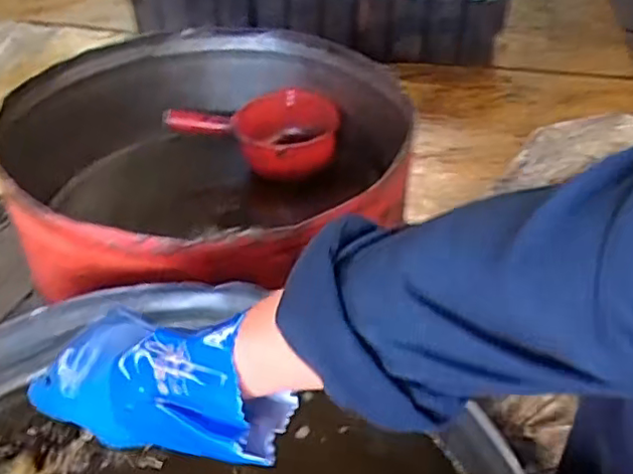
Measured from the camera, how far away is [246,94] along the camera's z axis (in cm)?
112.4

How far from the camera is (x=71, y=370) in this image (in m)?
0.452

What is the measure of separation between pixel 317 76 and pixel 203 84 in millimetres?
215

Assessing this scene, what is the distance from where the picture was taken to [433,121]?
4.714 ft

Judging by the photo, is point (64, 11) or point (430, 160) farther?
point (64, 11)

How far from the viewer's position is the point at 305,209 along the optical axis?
1.069m

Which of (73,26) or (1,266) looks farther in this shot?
(73,26)

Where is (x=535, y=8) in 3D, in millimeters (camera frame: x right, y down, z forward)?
(585, -609, 1638)

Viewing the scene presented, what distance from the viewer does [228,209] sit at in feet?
3.605

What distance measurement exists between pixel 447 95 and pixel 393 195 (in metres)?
0.823

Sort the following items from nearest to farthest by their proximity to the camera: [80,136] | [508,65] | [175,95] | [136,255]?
[136,255], [80,136], [175,95], [508,65]

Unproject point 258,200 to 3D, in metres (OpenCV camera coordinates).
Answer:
(-0.102, -0.063, 1.080)

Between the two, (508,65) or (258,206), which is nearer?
(258,206)

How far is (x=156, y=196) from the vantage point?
3.488ft

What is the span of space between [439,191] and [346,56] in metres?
0.369

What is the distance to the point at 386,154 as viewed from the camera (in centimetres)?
110.6

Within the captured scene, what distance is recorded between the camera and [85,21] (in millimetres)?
1827

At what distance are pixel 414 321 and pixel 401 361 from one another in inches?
1.03

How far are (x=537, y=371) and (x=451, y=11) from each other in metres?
1.344

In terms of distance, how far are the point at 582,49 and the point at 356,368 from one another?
1.497 metres

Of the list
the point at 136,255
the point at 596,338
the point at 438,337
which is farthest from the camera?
the point at 136,255

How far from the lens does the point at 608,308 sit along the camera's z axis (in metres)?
0.256

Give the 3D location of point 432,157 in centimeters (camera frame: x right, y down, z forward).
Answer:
(25.2, -17.3, 134.2)
